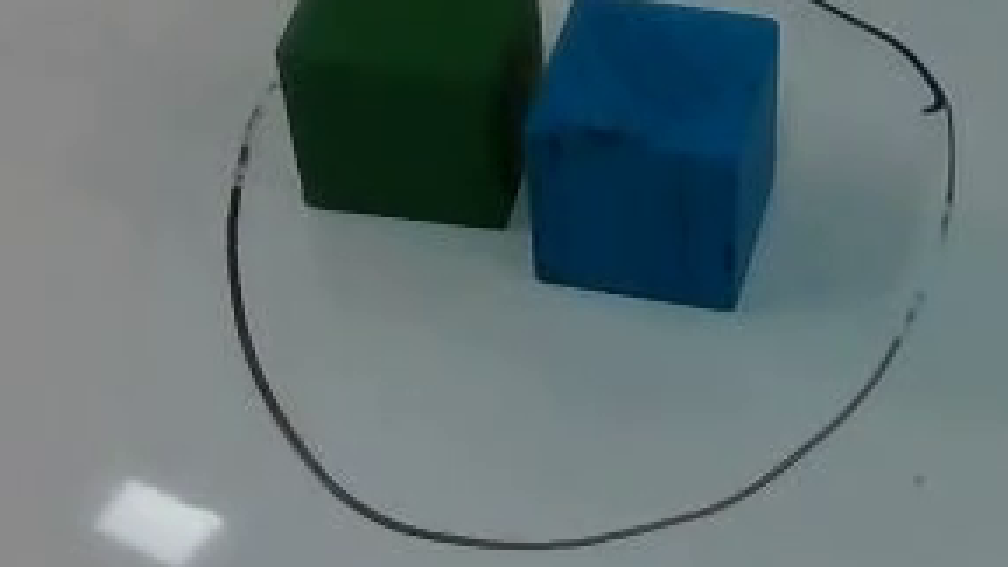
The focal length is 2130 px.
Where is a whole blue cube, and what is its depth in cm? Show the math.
Location: (656, 103)
Edges: (630, 292), (671, 4)
Size in the image = sqrt((671 - 630)**2 + (292 - 4)**2) = 291 px
True size ~ 6.7 cm
Depth = focal length * true size / size in the image = 2130 * 6.7 / 291 = 49.0 cm
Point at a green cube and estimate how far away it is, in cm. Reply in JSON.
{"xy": [414, 40], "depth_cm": 48.4}
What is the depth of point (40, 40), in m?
0.557
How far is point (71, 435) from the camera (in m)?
0.471
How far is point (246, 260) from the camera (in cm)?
50.7
